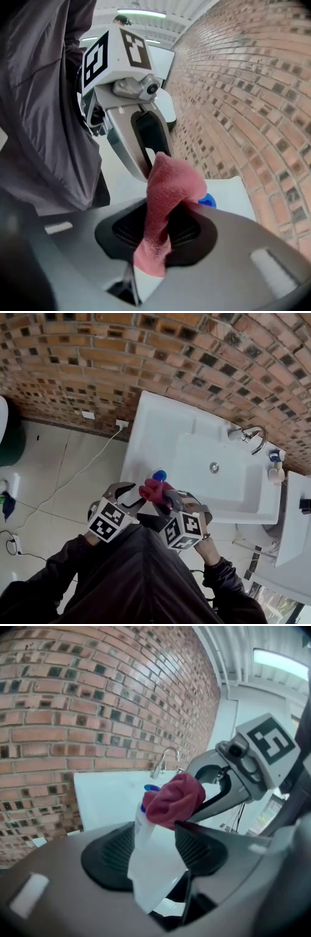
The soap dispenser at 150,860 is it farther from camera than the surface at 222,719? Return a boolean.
false
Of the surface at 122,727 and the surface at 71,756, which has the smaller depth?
the surface at 71,756
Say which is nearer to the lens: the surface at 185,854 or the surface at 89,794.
the surface at 185,854
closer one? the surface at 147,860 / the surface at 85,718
the surface at 147,860
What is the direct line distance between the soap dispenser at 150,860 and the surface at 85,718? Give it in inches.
21.3 in
